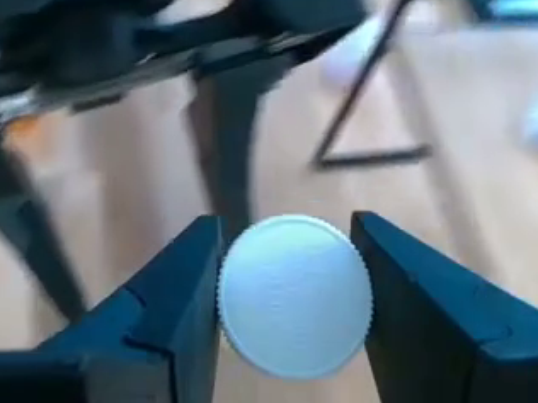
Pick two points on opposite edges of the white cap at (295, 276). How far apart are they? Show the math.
True span: about 2.5 cm
Edges: (295, 216), (295, 378)
Apparent span = 378 - 216 = 162 px
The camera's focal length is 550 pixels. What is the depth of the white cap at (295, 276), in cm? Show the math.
Depth = focal length * true span / apparent span = 550 * 2.5 / 162 = 8.5 cm
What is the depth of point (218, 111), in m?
0.200
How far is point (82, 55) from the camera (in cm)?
15.5
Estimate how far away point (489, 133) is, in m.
0.272
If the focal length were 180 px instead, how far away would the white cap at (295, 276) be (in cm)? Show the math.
Depth = focal length * true span / apparent span = 180 * 2.5 / 162 = 2.8 cm
